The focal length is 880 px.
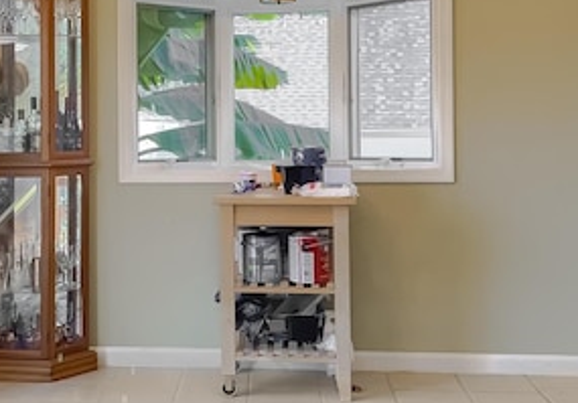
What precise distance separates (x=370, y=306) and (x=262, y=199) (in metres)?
0.89

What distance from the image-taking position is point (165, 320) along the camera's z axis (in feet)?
14.2

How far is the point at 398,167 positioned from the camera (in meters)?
4.30

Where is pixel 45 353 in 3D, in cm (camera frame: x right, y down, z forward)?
(-111, 70, 400)

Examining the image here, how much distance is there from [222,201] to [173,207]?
1.96 feet

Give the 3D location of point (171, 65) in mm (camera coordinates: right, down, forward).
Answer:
(-584, -676, 4339)

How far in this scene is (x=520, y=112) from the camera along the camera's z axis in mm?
4252

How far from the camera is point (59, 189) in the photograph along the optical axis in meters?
4.08

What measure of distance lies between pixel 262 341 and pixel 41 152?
1.32m

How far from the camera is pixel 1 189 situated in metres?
4.05

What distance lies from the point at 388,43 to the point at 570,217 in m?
1.15

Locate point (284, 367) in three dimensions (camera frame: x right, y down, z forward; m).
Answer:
(-0.03, 0.79, 4.32)

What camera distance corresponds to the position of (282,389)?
398 cm

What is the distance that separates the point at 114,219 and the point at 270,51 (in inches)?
44.5

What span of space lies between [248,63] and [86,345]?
1.59 metres

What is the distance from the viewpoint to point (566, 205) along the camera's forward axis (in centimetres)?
428

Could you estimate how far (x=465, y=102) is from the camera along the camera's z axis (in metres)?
4.24

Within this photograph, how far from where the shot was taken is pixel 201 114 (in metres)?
4.38
